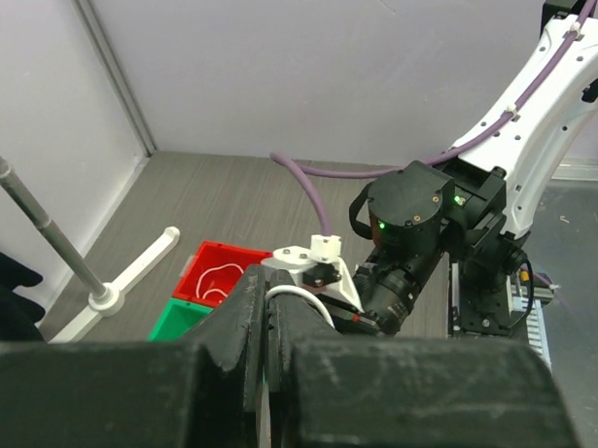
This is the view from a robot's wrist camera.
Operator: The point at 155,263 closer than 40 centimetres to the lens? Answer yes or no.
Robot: No.
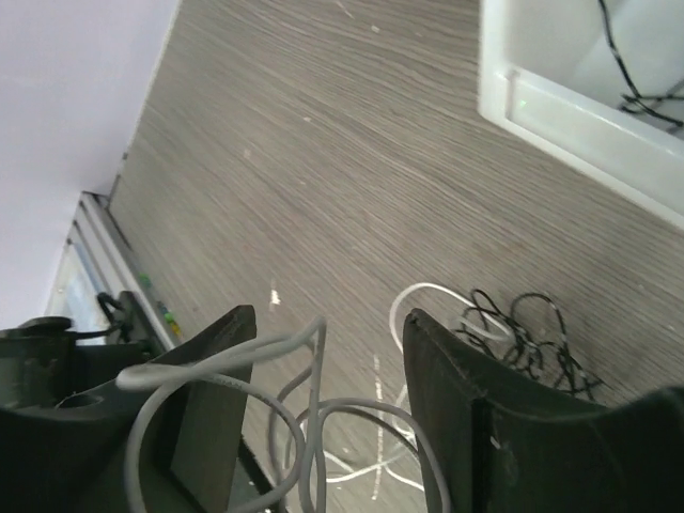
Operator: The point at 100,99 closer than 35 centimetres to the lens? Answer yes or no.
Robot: No.
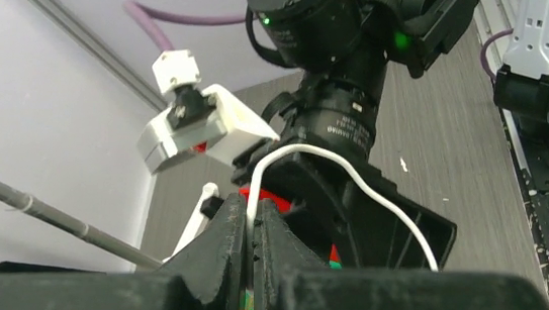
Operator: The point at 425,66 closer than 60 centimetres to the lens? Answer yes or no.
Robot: Yes.
